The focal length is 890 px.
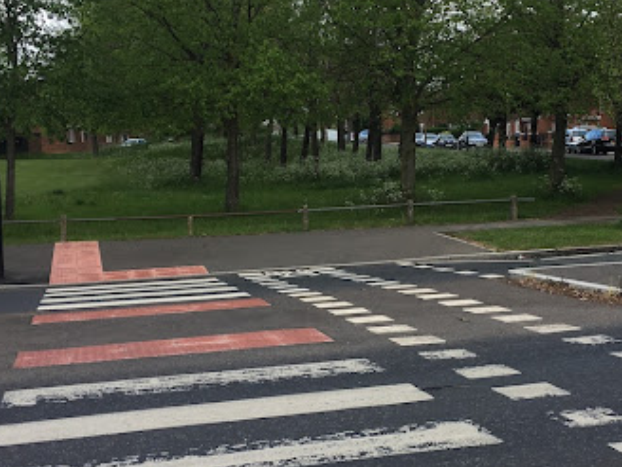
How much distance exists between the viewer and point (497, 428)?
650cm

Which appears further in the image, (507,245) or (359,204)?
(359,204)

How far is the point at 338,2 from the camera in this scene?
25.8 metres

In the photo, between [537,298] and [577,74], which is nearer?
[537,298]

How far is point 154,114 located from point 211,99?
5.28m

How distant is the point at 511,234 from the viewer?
2229 cm

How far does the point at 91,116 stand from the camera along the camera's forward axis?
92.8 feet

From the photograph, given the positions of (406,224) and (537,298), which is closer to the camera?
(537,298)

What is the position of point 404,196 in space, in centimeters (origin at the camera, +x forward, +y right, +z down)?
(2791, 295, -115)

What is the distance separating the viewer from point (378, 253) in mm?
20358

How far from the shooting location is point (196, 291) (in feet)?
50.9

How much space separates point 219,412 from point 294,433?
931 millimetres

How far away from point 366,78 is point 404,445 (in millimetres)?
22075

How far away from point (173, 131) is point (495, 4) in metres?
13.6

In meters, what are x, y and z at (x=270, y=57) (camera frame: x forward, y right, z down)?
(24.39, -1.05, -4.67)

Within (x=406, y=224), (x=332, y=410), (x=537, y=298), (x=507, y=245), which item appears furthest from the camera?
(x=406, y=224)

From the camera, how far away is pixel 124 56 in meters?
27.6

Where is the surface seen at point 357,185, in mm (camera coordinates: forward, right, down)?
(35298, 1858, -1891)

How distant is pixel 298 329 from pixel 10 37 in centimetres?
1891

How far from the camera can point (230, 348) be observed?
395 inches

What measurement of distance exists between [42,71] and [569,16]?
16293 mm

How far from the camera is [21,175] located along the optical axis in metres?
51.3

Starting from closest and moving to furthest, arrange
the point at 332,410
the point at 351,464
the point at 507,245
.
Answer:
the point at 351,464, the point at 332,410, the point at 507,245
